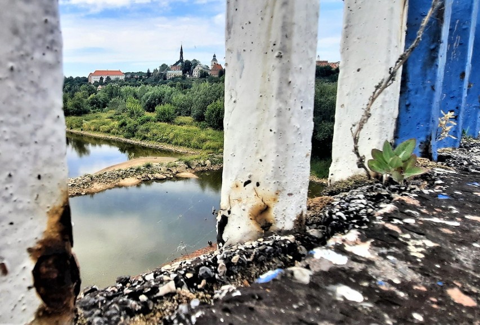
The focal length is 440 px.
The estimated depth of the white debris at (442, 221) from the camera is 289 mm.
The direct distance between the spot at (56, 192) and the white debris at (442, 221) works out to 245 mm.
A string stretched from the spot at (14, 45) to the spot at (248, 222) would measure 175 mm.
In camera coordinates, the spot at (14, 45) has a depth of 251 mm.
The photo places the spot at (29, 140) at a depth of 253 mm.
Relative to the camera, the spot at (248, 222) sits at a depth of 283 mm.
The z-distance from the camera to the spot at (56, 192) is 256 mm.
